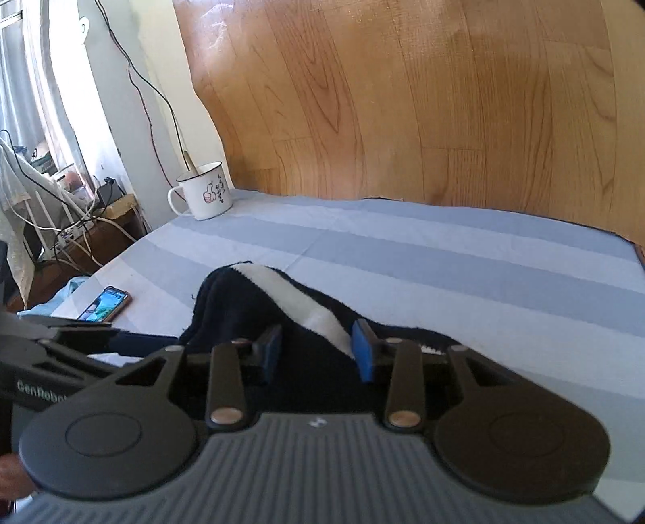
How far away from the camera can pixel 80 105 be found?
1.871ft

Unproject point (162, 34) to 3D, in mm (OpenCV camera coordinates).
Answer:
(-350, -515, 477)

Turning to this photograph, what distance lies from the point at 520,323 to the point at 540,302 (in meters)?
0.035

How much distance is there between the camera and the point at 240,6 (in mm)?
350

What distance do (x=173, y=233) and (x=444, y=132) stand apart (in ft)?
1.568

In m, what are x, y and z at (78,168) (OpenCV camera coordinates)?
(-0.776, -0.294, 0.719)

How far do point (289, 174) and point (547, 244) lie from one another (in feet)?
1.428

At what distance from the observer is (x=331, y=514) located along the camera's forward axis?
33 millimetres

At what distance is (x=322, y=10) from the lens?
12.07 inches

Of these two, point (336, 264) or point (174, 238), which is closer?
point (336, 264)

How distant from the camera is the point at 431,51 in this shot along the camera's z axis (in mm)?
281

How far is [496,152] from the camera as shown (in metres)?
0.314

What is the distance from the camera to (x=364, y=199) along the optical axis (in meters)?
0.463

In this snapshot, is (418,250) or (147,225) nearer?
(418,250)

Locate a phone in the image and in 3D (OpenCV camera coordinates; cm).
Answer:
[105, 303], at (-29.3, 6.3, 34.1)

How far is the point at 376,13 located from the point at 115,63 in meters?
0.628

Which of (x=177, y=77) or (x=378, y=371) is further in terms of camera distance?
(x=177, y=77)

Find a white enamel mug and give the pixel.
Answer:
[206,196]

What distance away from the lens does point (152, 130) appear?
2.021 ft
